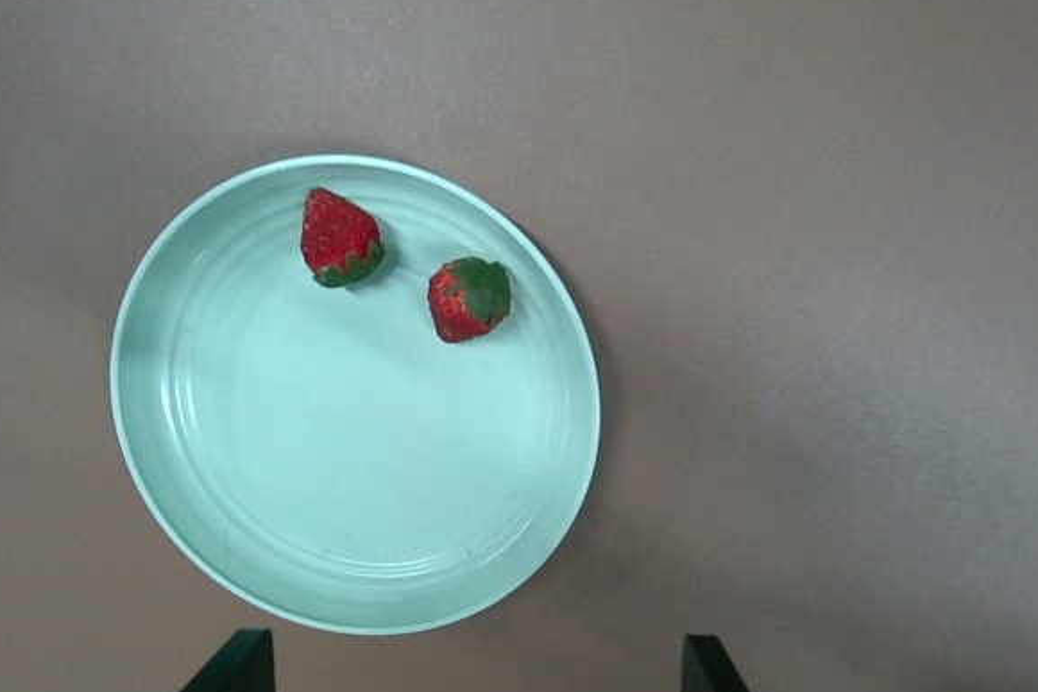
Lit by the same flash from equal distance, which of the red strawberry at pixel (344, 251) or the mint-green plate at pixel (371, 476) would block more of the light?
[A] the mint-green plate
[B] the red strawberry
[A] the mint-green plate
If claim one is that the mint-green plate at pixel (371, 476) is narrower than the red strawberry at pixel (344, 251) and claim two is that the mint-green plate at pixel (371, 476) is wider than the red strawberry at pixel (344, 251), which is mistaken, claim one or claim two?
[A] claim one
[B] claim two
[A] claim one
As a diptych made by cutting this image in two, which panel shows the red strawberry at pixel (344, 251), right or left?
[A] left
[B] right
[A] left
